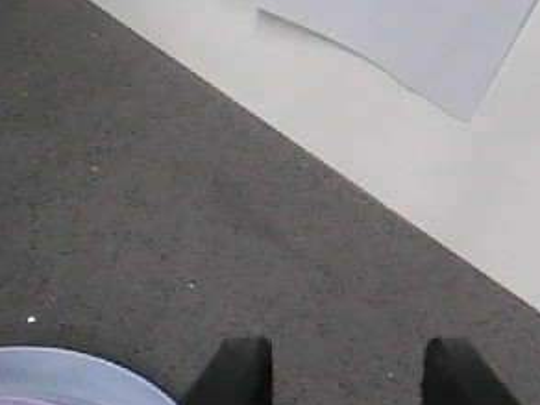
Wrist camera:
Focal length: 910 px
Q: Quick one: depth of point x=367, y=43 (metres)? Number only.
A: 0.690
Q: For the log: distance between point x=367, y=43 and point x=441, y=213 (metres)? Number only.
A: 0.150
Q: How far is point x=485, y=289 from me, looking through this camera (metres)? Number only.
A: 0.706
